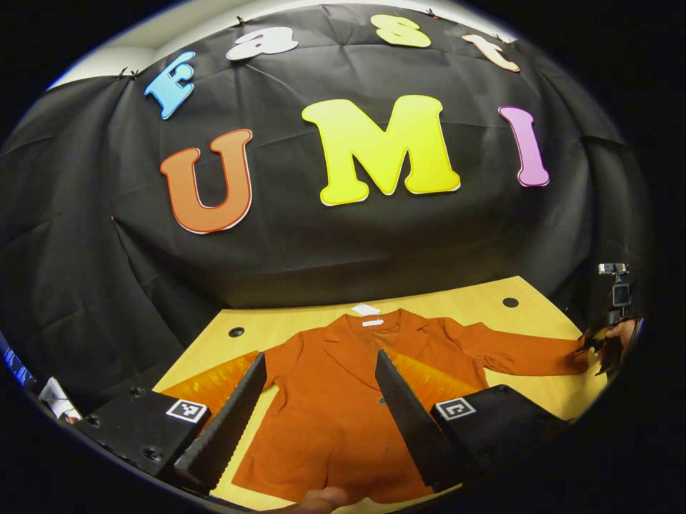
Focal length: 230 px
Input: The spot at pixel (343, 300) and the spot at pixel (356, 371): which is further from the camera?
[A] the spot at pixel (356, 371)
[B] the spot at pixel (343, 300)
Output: B
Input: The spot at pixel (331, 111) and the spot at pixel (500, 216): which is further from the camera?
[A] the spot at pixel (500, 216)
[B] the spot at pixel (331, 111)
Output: A
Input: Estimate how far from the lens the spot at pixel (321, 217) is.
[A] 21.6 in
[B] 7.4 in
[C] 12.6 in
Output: A
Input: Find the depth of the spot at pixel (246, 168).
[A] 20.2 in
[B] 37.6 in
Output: A
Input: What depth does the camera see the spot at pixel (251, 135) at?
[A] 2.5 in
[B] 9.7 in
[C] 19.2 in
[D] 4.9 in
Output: C
